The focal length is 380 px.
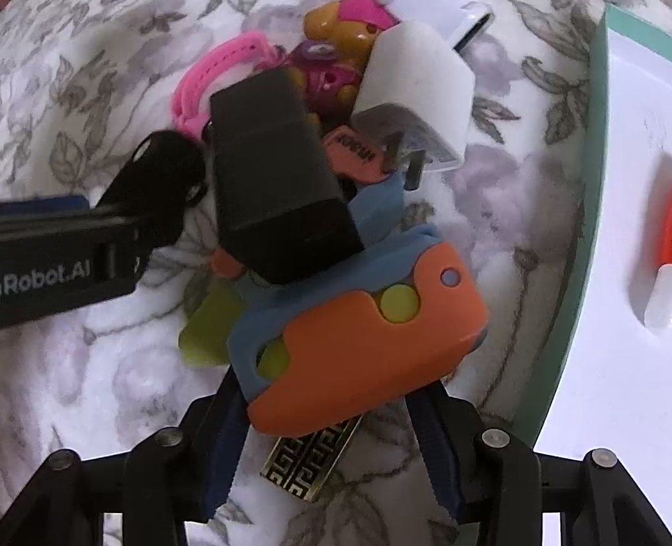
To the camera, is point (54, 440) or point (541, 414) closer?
point (541, 414)

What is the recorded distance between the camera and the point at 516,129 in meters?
0.140

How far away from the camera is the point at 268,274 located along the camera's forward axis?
103 millimetres

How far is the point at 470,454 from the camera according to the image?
73 millimetres

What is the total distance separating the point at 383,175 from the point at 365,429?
0.087m

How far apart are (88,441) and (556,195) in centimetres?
23.2

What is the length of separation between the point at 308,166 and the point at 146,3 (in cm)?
26.8

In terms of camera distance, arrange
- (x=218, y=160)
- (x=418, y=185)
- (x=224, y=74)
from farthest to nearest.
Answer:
(x=224, y=74), (x=418, y=185), (x=218, y=160)

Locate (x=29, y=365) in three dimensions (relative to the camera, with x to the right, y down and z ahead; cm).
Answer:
(-16.7, 5.2, 15.5)

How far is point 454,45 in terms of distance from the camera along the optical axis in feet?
0.425

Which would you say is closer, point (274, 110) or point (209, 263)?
point (274, 110)

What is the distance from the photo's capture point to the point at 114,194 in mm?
120

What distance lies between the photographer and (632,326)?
0.111 metres

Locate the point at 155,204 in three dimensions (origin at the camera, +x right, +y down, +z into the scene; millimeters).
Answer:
(-67, -26, 130)

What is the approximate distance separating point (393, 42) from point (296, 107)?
5.5cm

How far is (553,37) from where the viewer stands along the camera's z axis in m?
0.148

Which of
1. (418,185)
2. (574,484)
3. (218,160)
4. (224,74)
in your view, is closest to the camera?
(574,484)

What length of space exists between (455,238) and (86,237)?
0.388 ft

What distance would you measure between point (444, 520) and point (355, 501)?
0.109ft

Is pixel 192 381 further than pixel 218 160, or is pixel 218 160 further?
pixel 192 381

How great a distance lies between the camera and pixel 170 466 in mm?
67

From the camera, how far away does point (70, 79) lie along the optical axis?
20.8 centimetres

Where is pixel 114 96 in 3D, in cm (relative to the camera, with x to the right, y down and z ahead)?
(-13.7, -10.9, 19.0)
